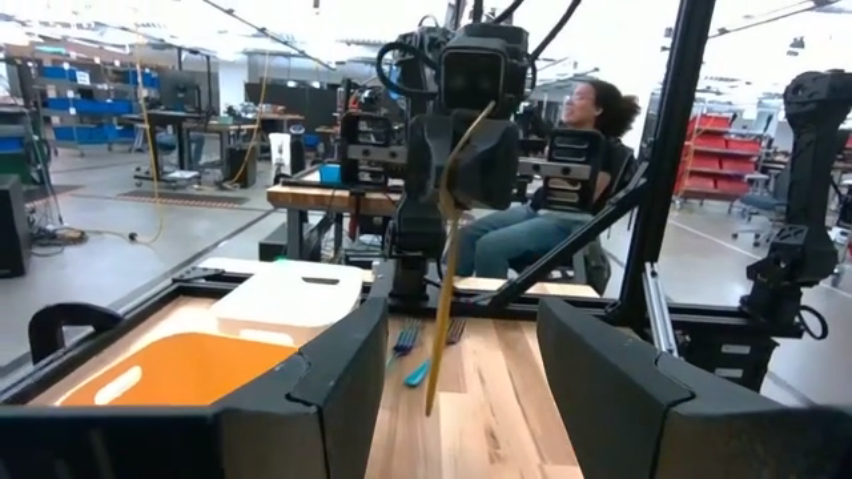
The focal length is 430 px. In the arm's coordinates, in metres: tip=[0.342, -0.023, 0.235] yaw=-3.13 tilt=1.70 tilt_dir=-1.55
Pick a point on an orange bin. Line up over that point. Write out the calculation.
Orange bin: pixel (188, 370)
Where the gripper would land: below the image
Error right in the image ≈ -0.235 m
Error up in the image ≈ 0.282 m
Image right, in the arm's axes = (cos(yaw), sin(yaw)) = (cos(-3.13), sin(-3.13)) = (-1.000, -0.012)
Image up, in the arm's axes = (-sin(yaw), cos(yaw)) = (0.012, -1.000)
Move = error right × image right + error up × image up = -0.235 × (-1.000, -0.012) + 0.282 × (0.012, -1.000) = (0.238, -0.279) m
Target = tip + move = (0.342, -0.023) + (0.238, -0.279) = (0.580, -0.302) m
Length of the move = √(0.238² + (-0.279)²) = 0.367 m
Lined up before the move (within 0.02 m)? 0.367 ≥ 0.02, so no
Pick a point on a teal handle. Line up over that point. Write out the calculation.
Teal handle: pixel (416, 378)
Where the gripper would land: below the image
Error right in the image ≈ -0.009 m
Error up in the image ≈ 0.363 m
Image right, in the arm's axes = (cos(yaw), sin(yaw)) = (cos(-3.13), sin(-3.13)) = (-1.000, -0.012)
Image up, in the arm's axes = (-sin(yaw), cos(yaw)) = (0.012, -1.000)
Move = error right × image right + error up × image up = -0.009 × (-1.000, -0.012) + 0.363 × (0.012, -1.000) = (0.013, -0.363) m
Target = tip + move = (0.342, -0.023) + (0.013, -0.363) = (0.355, -0.386) m
Length of the move = √(0.013² + (-0.363)²) = 0.363 m
Lined up before the move (within 0.02 m)? 0.363 ≥ 0.02, so no
